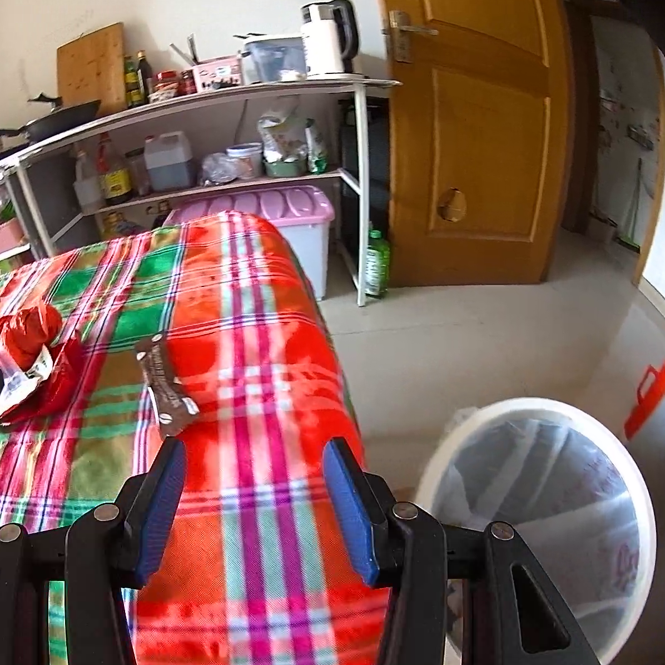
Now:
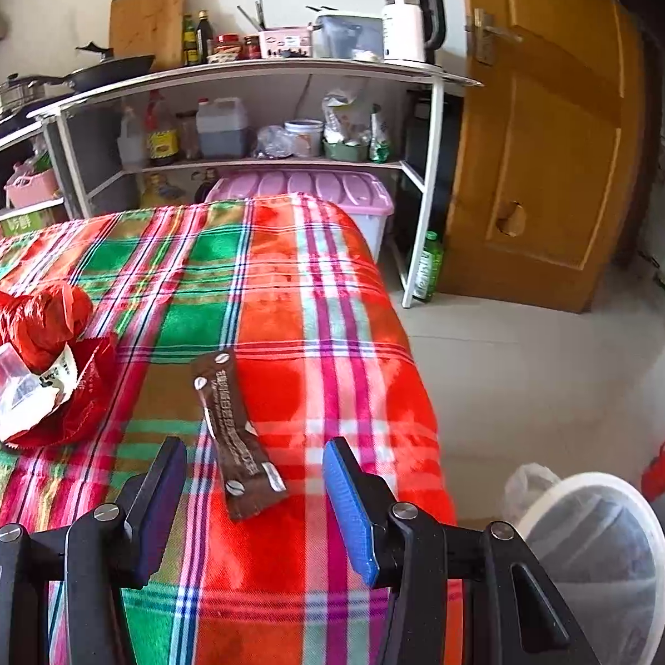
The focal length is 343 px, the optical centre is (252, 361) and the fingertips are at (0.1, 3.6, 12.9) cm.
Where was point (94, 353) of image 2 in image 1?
[64, 346]
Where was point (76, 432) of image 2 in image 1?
[53, 401]
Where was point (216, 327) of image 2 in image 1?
[155, 321]
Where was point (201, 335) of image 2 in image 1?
[144, 328]
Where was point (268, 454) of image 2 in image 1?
[191, 396]
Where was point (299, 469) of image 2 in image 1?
[214, 404]
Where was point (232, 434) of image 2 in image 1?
[163, 384]
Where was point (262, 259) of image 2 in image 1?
[193, 267]
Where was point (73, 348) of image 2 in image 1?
[48, 348]
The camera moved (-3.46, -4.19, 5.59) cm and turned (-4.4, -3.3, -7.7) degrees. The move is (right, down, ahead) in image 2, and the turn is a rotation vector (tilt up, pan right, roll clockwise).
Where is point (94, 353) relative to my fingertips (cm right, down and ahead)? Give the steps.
Same point in image 1: (64, 346)
Lens distortion: too large to triangulate
Depth ~ 17.6 cm
Right of the camera ~ -8.8 cm
Down from the camera ~ -0.4 cm
Offset = (right, down, depth) - fingertips = (-8.8, -0.4, 17.6) - (0.1, 3.6, 12.9) = (-8.9, -4.0, 4.7) cm
Is that point where the fingertips would close? no
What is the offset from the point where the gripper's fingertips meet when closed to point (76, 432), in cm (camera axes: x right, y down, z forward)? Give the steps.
Same point in image 1: (53, 401)
Lens distortion: large, but it mostly cancels out here
With the camera's turn undone = (53, 401) rotated by (4.4, 3.3, 7.7) degrees = (77, 349)
Shift in y = 349 - 432 = -83 px
Pixels from centre = 349 - 361 = -12 px
Depth = (focal length * move down - pixels from centre * move ahead) / shift = (343 * (-4.19) - (-12) * 5.59) / (-83) = (-1437.17 - (-67.08)) / (-83) = -1370.09 / (-83) = 16.5 cm
Right of the camera ~ -9.5 cm
Down from the camera ~ 3.9 cm
Offset = (right, down, depth) - fingertips = (-9.5, 3.9, 16.5) - (0.1, 3.6, 12.9) = (-9.6, 0.3, 3.6) cm
Is that point where the fingertips would close? no
